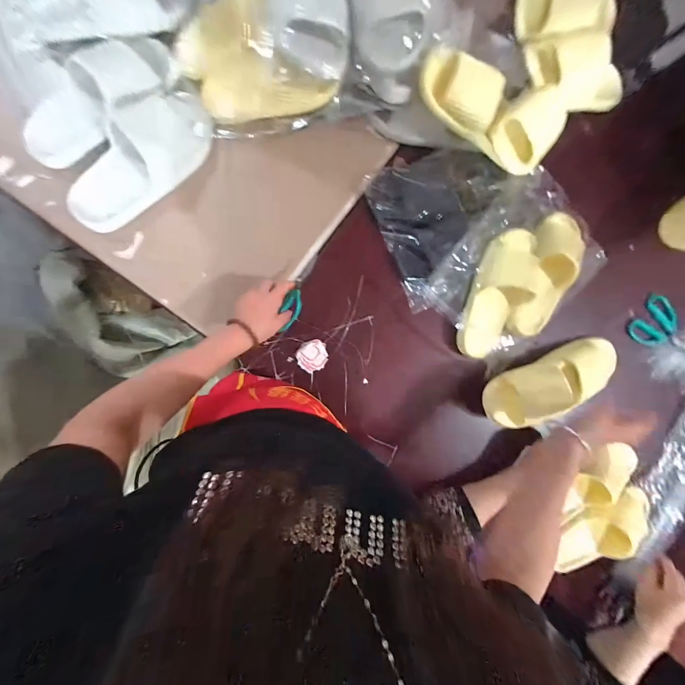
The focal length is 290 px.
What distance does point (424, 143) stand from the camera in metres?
0.563

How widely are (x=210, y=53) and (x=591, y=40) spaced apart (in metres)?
0.635

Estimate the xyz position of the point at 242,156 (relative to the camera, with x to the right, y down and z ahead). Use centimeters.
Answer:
(-17.8, -32.9, 52.1)

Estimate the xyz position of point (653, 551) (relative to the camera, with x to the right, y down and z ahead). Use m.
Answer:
(0.597, 0.401, 0.564)

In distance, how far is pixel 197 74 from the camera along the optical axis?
0.495 meters

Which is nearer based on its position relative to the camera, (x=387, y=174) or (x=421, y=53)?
(x=421, y=53)

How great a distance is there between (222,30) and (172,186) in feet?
0.821

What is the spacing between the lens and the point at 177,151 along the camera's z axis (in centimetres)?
49.1

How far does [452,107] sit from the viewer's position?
473mm

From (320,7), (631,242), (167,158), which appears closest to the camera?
(320,7)

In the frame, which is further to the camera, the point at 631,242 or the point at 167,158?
the point at 631,242

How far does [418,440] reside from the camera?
0.586 metres

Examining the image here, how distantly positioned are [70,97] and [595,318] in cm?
109.2

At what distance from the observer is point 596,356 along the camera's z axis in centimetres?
58.1

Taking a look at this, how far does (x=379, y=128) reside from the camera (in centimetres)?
55.7

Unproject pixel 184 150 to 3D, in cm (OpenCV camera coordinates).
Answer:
(-26.7, -32.5, 49.8)

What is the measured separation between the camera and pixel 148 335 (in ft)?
2.885

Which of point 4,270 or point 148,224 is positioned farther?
point 4,270

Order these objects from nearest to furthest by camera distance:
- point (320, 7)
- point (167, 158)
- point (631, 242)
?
point (320, 7) < point (167, 158) < point (631, 242)

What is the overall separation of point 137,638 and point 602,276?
938mm

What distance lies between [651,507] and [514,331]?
0.464m

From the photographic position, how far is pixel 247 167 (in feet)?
1.734

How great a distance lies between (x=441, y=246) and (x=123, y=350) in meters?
0.873
